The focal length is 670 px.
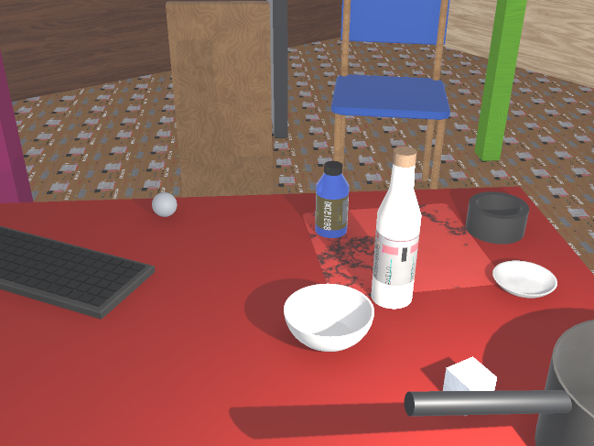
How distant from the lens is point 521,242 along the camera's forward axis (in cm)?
111.7

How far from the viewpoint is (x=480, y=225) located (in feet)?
3.650

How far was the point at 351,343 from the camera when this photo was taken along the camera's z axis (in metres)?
0.842

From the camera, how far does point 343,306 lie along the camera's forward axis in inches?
36.35

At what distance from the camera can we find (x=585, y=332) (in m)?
0.747

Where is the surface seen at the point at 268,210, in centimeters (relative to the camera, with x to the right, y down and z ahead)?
(-5.1, -2.3, 121.1)

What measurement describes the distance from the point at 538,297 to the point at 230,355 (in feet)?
1.477

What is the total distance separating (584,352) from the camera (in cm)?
76.2

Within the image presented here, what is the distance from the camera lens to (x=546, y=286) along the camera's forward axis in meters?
0.990

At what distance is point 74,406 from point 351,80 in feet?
7.127

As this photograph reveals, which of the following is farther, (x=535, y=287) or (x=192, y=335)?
(x=535, y=287)

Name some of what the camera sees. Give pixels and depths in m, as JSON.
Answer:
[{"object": "keyboard", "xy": [44, 268], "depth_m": 1.013}, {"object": "bottle", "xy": [331, 201], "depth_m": 1.091}, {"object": "ball", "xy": [164, 204], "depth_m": 1.160}]

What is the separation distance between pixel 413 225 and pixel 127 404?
0.424m

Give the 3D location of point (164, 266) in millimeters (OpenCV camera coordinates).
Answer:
(-207, 67, 1049)

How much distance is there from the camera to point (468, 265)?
105.4cm

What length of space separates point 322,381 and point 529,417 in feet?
0.811
